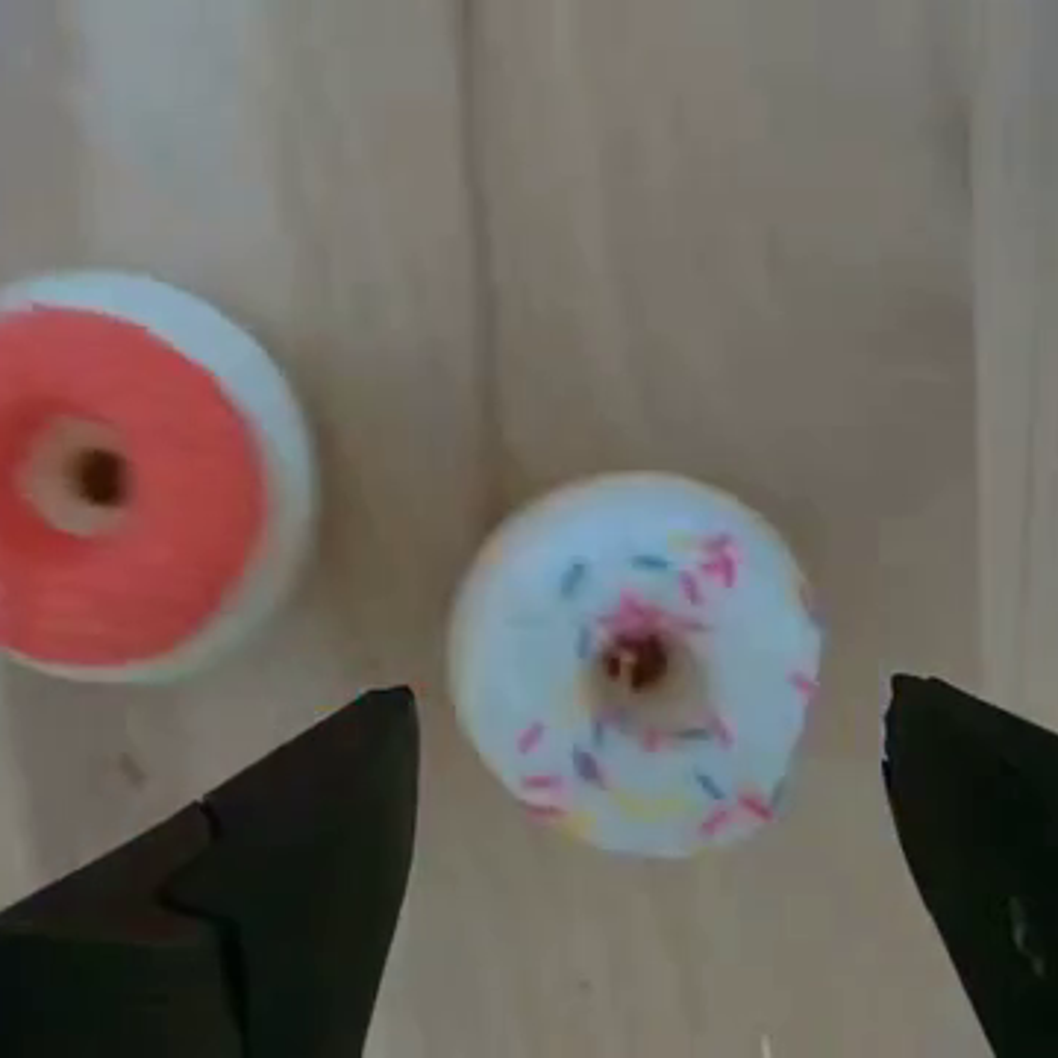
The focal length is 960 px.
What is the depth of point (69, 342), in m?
0.104
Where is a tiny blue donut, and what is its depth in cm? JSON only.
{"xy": [639, 636], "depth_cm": 11.7}
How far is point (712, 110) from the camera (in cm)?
12.5
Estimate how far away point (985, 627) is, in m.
0.138
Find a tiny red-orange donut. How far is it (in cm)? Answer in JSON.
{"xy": [83, 601], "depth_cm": 10.6}
